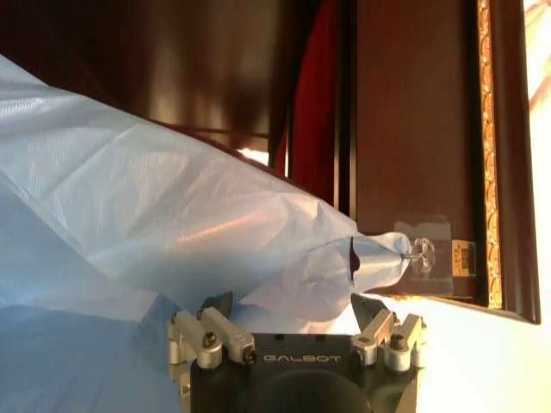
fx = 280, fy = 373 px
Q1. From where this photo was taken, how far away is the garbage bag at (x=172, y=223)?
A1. Roughly 22.0 centimetres from the viewpoint.

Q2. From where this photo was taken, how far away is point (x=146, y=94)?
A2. Roughly 93.7 centimetres from the viewpoint.

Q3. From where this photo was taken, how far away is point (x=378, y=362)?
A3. Roughly 13.4 centimetres from the viewpoint.

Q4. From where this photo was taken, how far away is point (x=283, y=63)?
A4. Roughly 74.4 centimetres from the viewpoint.

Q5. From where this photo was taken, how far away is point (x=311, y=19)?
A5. Roughly 59.7 centimetres from the viewpoint.

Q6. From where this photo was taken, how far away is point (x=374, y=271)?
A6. Roughly 24.1 centimetres from the viewpoint.

